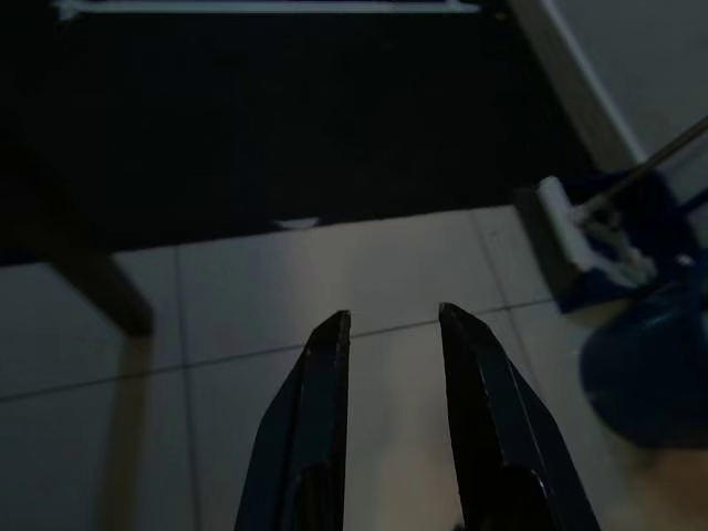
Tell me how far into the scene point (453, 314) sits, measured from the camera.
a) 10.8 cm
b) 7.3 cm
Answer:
a)
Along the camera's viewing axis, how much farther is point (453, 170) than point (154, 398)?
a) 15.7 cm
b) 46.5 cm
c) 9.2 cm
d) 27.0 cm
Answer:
d)
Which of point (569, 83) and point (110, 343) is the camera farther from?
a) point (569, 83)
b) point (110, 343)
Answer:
a)
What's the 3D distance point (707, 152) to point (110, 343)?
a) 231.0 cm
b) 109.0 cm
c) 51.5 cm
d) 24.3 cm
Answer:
b)
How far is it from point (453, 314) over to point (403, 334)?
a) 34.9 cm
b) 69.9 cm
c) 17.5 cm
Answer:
b)
